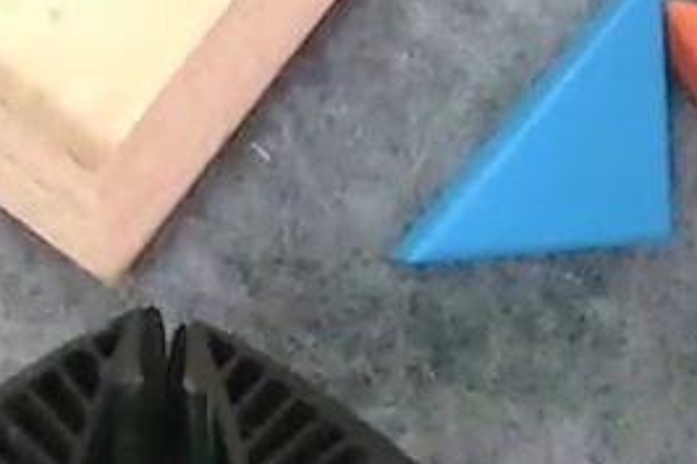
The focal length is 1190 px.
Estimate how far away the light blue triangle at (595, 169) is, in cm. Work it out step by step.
Real span ≈ 2.4 cm
Edge pixels: (520, 105), (669, 233)
Span in pixels = √((669 − 520)² + (233 − 105)²) = 196 px
Depth = focal length × real span / span in pixels = 1190 × 2.4 / 196 = 14.6 cm
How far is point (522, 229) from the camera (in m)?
0.147
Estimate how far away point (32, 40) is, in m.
0.149
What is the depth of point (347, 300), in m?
0.153
